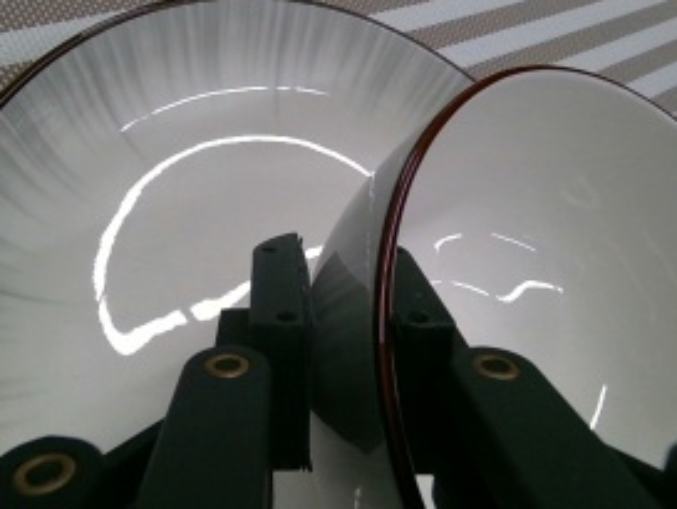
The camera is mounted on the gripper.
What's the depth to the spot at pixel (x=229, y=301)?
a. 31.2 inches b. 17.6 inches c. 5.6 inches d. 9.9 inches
c
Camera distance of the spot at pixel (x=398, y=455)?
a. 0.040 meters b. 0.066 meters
b
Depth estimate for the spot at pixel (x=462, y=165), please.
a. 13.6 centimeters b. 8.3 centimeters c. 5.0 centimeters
a
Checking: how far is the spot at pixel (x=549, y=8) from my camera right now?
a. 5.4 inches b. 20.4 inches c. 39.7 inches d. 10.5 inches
d
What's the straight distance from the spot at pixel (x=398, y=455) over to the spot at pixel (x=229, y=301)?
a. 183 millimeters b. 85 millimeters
b
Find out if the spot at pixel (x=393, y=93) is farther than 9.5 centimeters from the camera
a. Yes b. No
a
